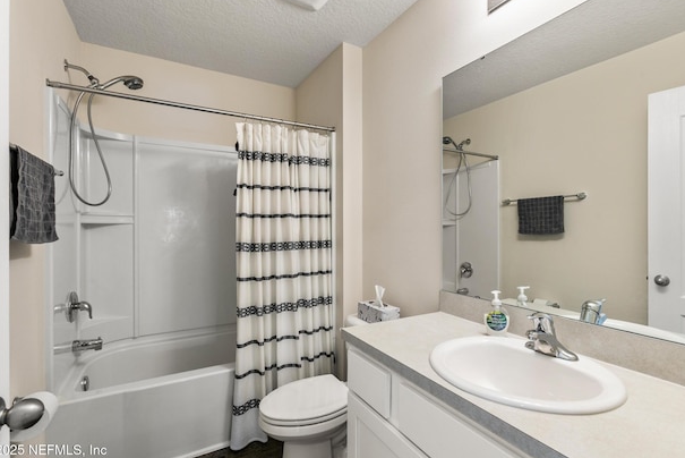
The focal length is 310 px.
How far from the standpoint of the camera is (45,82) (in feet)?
4.70

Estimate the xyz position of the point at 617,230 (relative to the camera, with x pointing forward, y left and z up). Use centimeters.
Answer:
(95, -85, -1)

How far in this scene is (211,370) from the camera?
1.81 m

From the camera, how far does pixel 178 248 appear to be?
2.42m

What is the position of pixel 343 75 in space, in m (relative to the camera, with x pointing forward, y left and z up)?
(2.09, -0.01, 1.03)

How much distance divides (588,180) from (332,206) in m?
1.42

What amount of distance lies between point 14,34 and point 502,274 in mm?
2047

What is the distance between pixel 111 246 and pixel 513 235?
99.2 inches

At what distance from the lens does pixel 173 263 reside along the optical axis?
240 centimetres

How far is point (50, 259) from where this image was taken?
1.44 meters

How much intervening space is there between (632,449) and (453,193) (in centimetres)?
110

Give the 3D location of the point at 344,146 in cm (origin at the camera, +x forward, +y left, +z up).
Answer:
(207, -1, 55)

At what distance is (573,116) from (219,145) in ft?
7.78

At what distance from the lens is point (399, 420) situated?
0.92 m

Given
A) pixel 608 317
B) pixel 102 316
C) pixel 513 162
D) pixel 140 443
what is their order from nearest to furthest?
pixel 608 317 → pixel 513 162 → pixel 140 443 → pixel 102 316

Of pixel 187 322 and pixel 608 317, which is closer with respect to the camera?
pixel 608 317

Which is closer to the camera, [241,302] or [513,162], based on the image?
[513,162]

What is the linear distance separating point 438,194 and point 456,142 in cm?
26

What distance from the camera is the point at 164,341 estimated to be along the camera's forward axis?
7.66ft

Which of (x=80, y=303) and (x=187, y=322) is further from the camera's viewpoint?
(x=187, y=322)

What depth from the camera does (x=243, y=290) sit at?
70.0 inches

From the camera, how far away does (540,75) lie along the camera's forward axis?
1.16 meters

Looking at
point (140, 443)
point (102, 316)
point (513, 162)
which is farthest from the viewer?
point (102, 316)
